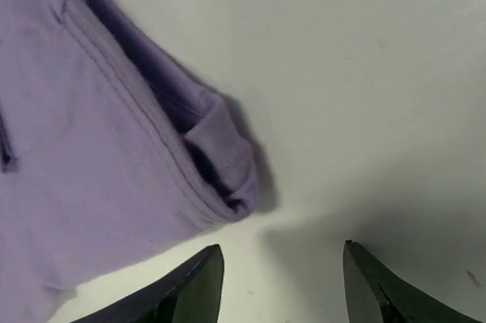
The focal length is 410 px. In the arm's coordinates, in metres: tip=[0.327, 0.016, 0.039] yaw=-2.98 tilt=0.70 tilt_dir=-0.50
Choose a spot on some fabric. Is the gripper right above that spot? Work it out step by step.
Fabric: pixel (103, 158)
Going straight down, the gripper lands at: (306, 233)
Error right in the image ≈ -0.098 m
Error up in the image ≈ 0.018 m
Image right, in the arm's axes = (cos(yaw), sin(yaw)) = (cos(-2.98), sin(-2.98)) = (-0.987, -0.161)
Image up, in the arm's axes = (-sin(yaw), cos(yaw)) = (0.161, -0.987)
Move = error right × image right + error up × image up = -0.098 × (-0.987, -0.161) + 0.018 × (0.161, -0.987) = (0.100, -0.002) m
Goal = tip + move = (0.327, 0.016) + (0.100, -0.002) = (0.427, 0.014) m
Distance to move = √(0.100² + (-0.002)²) = 0.100 m
Lined up (within 0.02 m)? 0.100 ≥ 0.02, so no
